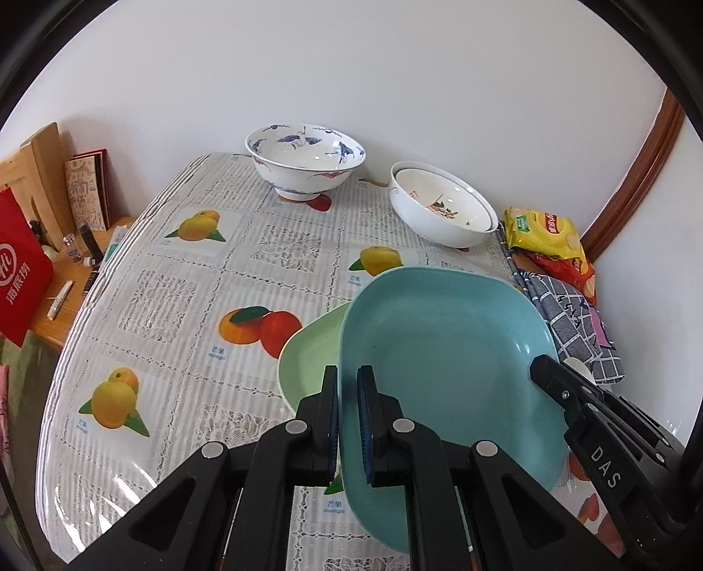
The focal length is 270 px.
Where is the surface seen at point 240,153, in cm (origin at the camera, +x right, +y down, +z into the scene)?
(-20.7, -29.6, 43.7)

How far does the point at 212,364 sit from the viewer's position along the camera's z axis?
0.733 ft

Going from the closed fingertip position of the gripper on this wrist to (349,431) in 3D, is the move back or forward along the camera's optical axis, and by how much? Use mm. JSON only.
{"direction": "back", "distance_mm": 23}

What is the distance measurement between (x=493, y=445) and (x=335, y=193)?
0.43 m

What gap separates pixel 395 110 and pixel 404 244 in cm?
25.4

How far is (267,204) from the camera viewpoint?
0.36 meters

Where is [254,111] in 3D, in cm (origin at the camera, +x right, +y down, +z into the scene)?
(-16.8, -35.1, 37.4)

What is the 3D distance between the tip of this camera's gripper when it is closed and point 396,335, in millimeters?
33

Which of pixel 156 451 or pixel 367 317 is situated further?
pixel 156 451

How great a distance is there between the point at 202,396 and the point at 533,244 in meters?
0.56

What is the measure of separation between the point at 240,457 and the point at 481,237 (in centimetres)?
39.7

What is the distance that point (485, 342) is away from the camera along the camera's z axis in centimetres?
14.8

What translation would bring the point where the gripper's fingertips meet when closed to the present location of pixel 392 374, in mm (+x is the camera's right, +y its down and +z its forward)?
(23, 0, 1)

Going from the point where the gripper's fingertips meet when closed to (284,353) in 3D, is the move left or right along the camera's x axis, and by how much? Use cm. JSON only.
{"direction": "left", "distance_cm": 5.0}

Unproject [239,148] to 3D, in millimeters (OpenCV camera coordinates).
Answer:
(-209, -306, 429)

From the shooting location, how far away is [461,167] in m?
0.46

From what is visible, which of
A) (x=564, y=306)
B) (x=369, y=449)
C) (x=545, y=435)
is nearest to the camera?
(x=369, y=449)

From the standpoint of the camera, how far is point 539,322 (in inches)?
5.53

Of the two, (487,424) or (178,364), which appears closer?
(487,424)

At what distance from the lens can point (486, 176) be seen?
463mm

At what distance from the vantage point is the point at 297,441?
7.1 cm

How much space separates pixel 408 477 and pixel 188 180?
1.596ft

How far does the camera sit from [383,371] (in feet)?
0.43

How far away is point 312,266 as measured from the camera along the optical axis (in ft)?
1.03

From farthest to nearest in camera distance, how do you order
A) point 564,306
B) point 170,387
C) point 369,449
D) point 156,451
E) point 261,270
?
point 564,306 → point 261,270 → point 170,387 → point 156,451 → point 369,449

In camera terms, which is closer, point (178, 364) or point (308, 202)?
point (178, 364)
